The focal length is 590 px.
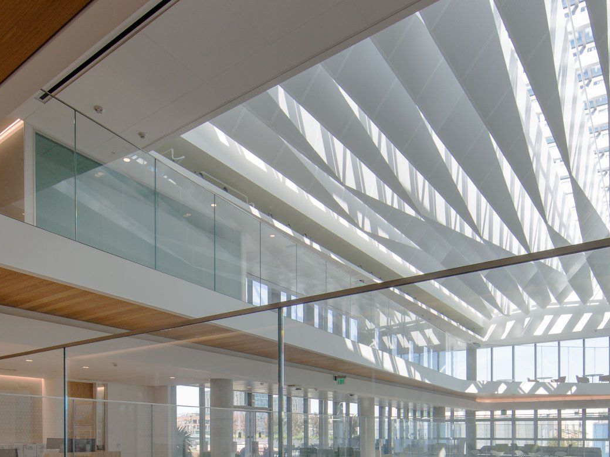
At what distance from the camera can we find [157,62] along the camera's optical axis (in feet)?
17.2

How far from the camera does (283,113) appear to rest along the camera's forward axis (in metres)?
7.64

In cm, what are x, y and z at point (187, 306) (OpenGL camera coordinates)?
(-172, -114, -852)

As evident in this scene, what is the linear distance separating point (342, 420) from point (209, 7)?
3.19m

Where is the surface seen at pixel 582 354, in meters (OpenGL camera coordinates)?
(0.95, -0.43, -2.09)

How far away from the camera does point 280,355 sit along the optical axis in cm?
303

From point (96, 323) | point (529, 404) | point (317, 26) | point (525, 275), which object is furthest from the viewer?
point (96, 323)

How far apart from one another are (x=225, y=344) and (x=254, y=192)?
988cm

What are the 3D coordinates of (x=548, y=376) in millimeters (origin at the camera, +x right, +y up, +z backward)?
(867, -529, -2156)

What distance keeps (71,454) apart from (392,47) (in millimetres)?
4791

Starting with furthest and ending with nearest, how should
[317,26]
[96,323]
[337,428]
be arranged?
[96,323]
[317,26]
[337,428]

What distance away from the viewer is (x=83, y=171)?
22.5 feet

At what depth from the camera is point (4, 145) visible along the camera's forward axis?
20.0 feet

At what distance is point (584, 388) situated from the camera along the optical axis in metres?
2.07

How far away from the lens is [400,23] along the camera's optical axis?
19.9 feet

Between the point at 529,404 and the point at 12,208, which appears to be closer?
the point at 529,404

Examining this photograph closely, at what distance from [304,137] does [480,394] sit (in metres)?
6.22

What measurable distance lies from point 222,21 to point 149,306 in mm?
4616

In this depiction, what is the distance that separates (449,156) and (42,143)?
19.2ft

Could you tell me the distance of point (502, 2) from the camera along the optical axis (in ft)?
17.6

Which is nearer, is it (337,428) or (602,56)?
(337,428)

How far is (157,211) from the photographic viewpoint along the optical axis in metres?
7.98
